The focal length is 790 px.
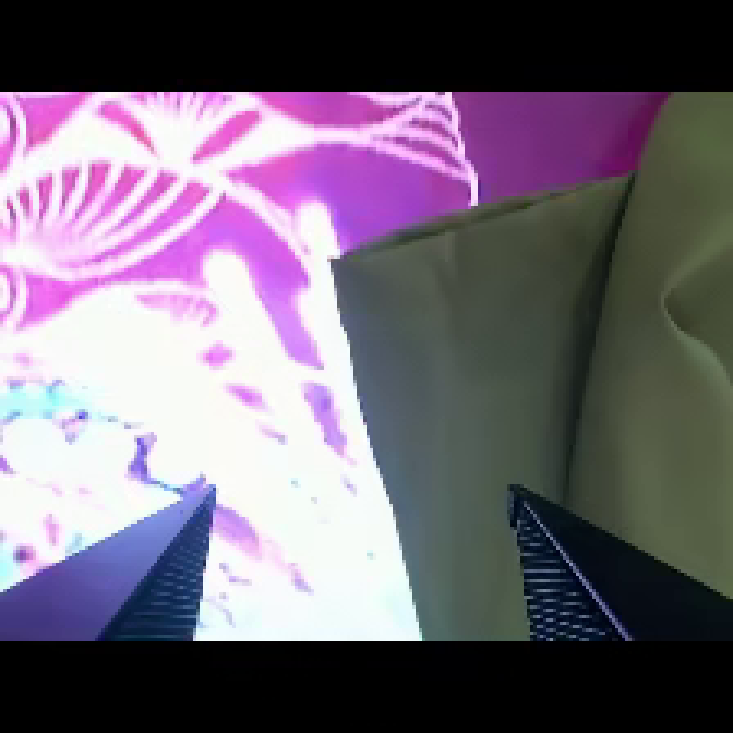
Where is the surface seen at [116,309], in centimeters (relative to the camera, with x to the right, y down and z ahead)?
(-6.7, -2.1, 23.4)

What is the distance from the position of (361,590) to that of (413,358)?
0.078m

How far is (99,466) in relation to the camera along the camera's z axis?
0.235 m

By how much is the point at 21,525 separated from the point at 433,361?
0.134 meters

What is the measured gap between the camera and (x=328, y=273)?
0.250m

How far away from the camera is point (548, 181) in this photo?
10.40 inches

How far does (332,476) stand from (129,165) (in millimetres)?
114

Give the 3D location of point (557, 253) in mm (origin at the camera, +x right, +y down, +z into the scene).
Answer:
(71, -41, 258)

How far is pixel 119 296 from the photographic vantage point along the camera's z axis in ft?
0.768

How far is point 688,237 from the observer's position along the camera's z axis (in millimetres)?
257

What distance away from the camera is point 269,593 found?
25.0 cm

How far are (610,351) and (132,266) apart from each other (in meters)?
0.159

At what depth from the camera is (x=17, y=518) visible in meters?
0.229

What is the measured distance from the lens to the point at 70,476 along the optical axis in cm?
23.2

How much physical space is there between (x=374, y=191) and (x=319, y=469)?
91mm

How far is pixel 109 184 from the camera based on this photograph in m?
0.232

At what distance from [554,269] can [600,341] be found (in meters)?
0.031

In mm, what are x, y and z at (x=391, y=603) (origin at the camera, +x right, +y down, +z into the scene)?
(16, 75, 261)
